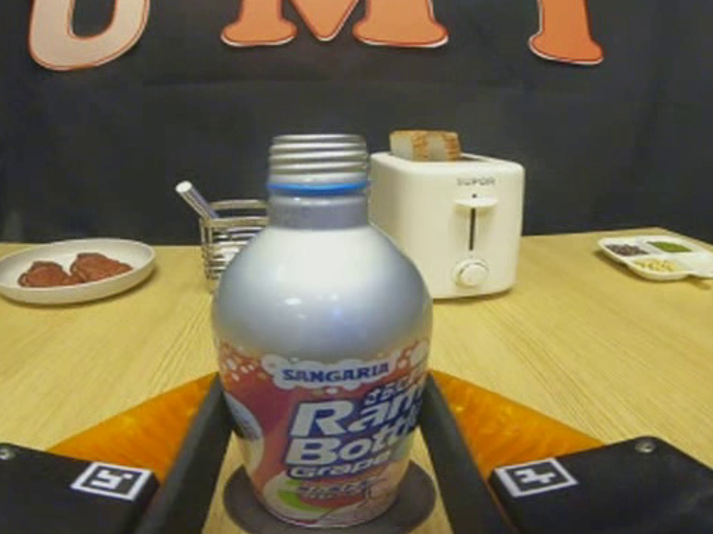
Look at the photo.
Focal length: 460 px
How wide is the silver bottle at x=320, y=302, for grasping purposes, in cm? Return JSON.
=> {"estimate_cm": 5.6}
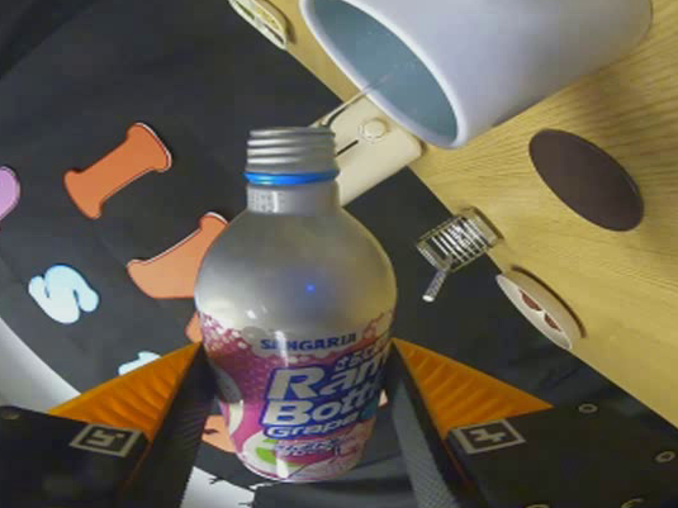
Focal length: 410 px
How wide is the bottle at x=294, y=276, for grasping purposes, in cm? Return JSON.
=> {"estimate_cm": 5.6}
